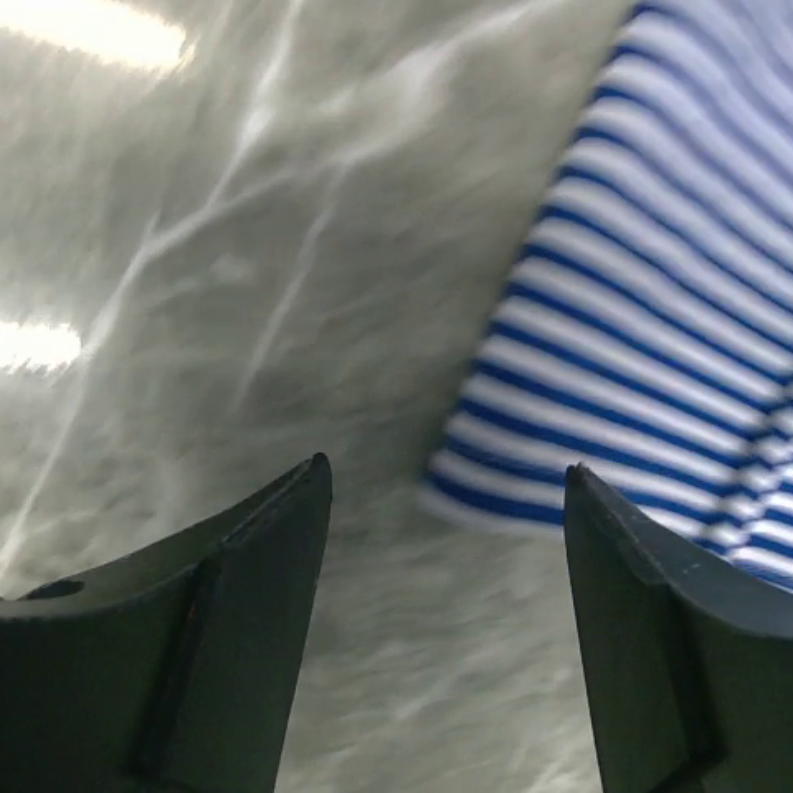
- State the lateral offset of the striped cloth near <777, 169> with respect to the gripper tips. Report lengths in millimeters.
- Right 90 mm.
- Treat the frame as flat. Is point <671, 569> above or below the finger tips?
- Below.
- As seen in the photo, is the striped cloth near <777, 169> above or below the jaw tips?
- Above.
